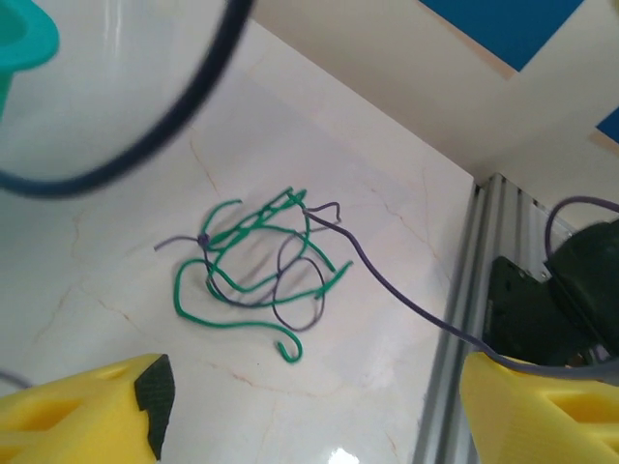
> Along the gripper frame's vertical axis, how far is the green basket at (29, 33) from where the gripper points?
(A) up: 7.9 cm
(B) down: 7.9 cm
A
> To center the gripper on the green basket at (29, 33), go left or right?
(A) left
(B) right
A
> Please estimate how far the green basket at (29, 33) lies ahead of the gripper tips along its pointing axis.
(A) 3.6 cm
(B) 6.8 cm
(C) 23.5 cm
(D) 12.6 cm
D
